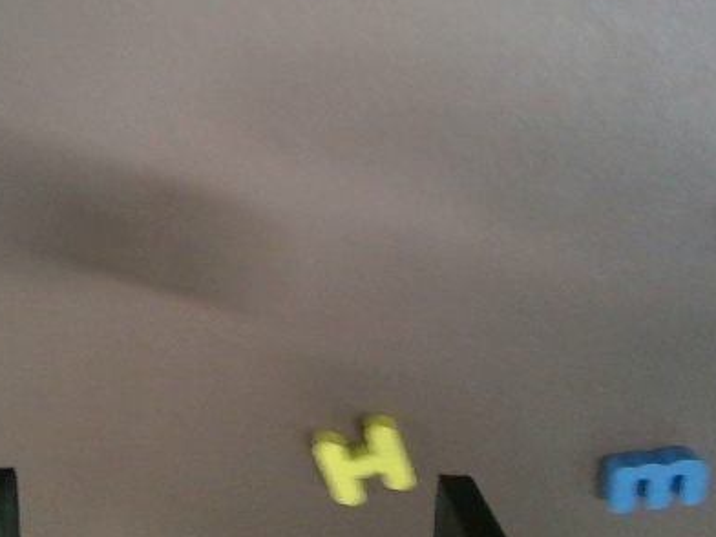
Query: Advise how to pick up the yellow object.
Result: Grip it gently by its opposite outer sides and lift it straight up.
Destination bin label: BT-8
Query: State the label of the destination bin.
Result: BT-8
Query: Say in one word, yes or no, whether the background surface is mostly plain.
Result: Yes
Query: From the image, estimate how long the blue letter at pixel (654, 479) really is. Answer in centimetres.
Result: 4.0 cm
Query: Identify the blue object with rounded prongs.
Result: It is a blue toy letter that looks like a lowercase m.
